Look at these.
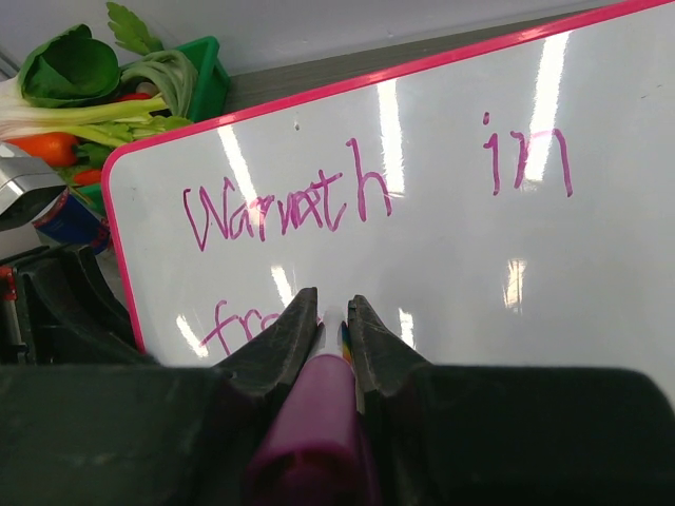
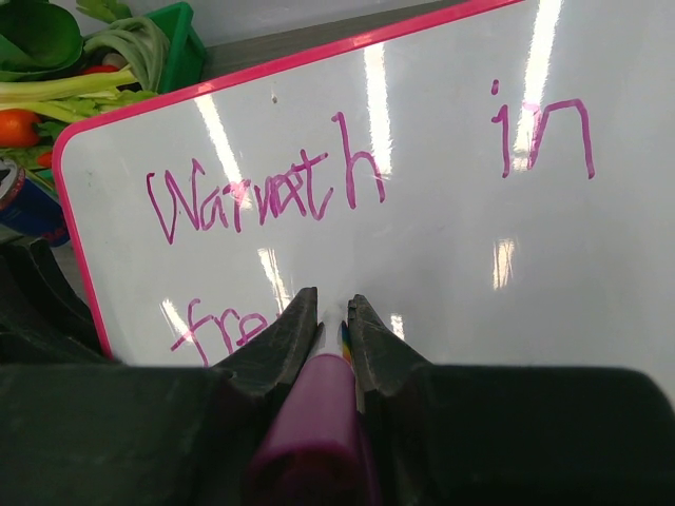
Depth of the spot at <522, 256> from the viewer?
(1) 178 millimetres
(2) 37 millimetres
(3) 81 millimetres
(1)
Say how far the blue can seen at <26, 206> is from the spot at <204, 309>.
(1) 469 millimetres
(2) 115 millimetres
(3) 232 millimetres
(3)
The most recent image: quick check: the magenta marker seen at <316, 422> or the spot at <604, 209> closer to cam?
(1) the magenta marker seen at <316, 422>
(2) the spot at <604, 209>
(1)
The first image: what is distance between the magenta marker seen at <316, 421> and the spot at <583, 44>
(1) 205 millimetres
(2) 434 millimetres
(1)
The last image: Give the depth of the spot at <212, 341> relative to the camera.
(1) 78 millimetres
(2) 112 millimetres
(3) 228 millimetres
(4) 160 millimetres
(3)
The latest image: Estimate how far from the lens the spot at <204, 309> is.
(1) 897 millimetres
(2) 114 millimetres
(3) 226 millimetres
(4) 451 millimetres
(3)
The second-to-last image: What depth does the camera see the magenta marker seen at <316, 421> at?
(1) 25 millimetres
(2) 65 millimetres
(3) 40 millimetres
(2)
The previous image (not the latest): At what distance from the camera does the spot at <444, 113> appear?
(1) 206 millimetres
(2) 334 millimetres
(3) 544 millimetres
(1)
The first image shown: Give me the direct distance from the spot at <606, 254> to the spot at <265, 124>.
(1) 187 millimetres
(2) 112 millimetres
(1)
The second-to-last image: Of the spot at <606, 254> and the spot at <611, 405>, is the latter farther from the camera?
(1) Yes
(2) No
(2)
